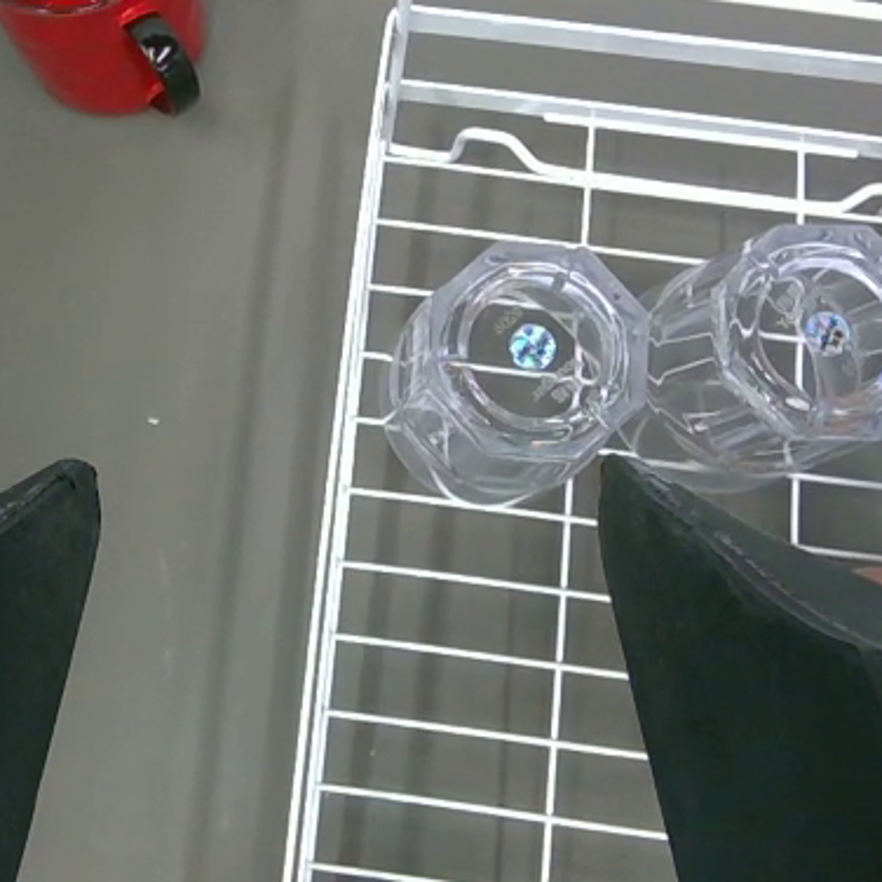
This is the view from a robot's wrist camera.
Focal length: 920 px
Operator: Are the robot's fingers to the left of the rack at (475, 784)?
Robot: yes
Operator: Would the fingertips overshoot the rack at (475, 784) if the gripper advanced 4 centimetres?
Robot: yes
